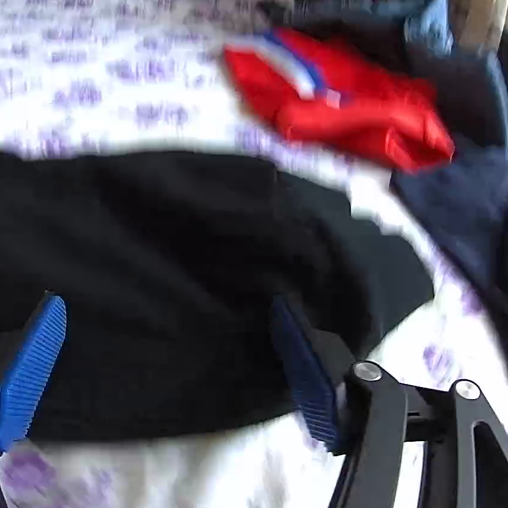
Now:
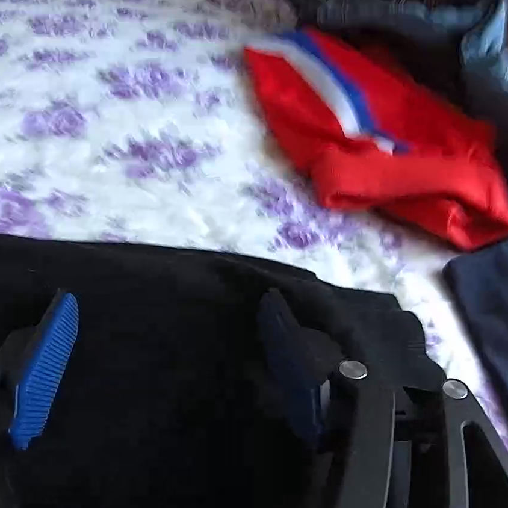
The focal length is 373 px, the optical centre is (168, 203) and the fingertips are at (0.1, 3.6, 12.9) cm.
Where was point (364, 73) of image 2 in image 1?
[321, 55]
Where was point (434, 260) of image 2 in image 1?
[381, 174]
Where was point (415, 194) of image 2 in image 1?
[358, 128]
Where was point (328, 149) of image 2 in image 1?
[288, 103]
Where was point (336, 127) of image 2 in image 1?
[295, 90]
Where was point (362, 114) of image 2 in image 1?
[317, 80]
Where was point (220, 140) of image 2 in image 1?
[205, 104]
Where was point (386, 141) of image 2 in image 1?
[334, 94]
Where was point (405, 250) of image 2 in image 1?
[355, 166]
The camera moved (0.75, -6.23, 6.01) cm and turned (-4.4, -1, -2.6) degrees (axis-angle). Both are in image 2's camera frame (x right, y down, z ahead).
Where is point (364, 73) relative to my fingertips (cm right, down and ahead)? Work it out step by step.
Match in image 1: (321, 55)
Lens distortion: large, but it mostly cancels out here
With the camera's turn undone = (321, 55) rotated by (4.4, 1, 2.6) degrees = (342, 27)
Parallax in y = 27 - 73 = -46 px
Pixels from centre = 27 - 203 = -176 px
Depth = (focal length × move down - pixels from centre × move ahead) / parallax = (373 × (-6.23) - (-176) × 6.01) / (-46) = (-2323.79 - (-1057.76)) / (-46) = -1266.03 / (-46) = 27.5 cm
Right of the camera ≈ 17.0 cm
Down from the camera ≈ -11.2 cm
From the fingertips = (right, down, depth) - fingertips = (17.0, -11.2, 27.5) - (0.1, 3.6, 12.9) = (16.9, -14.8, 14.6) cm
Between the fingers? no
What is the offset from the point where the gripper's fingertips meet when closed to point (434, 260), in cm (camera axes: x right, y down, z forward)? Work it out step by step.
Match in image 1: (381, 174)
Lens distortion: too large to triangulate
Depth ≈ 16.7 cm
Right of the camera ≈ 14.8 cm
Down from the camera ≈ 3.2 cm
From the fingertips = (right, down, depth) - fingertips = (14.8, 3.2, 16.7) - (0.1, 3.6, 12.9) = (14.7, -0.4, 3.8) cm
Between the fingers? no
